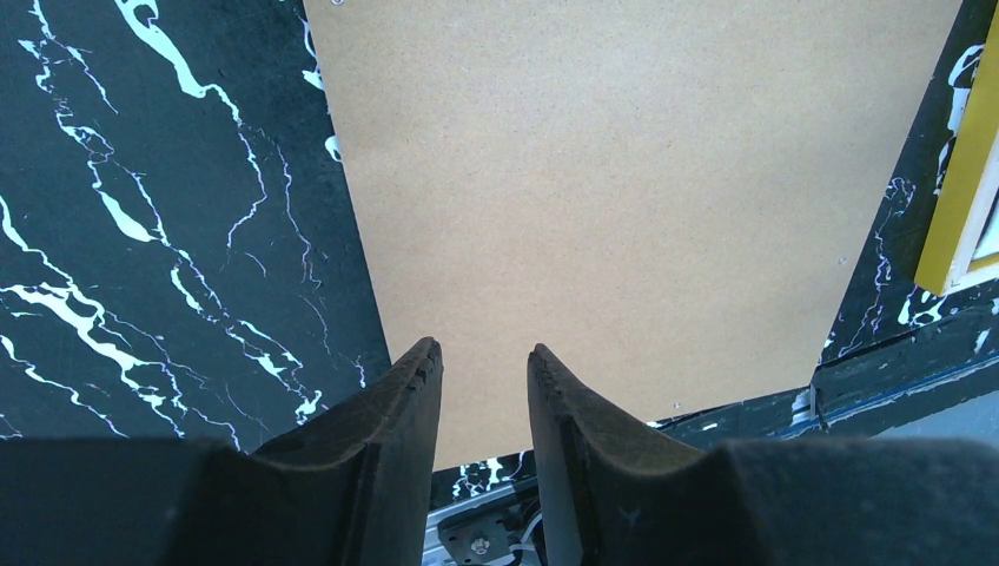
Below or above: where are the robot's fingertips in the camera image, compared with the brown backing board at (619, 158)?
Below
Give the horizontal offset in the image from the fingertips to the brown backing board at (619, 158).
Right: 66 mm
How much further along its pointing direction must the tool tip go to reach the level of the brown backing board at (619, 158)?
~128 mm
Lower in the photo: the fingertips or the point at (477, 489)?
The point at (477, 489)
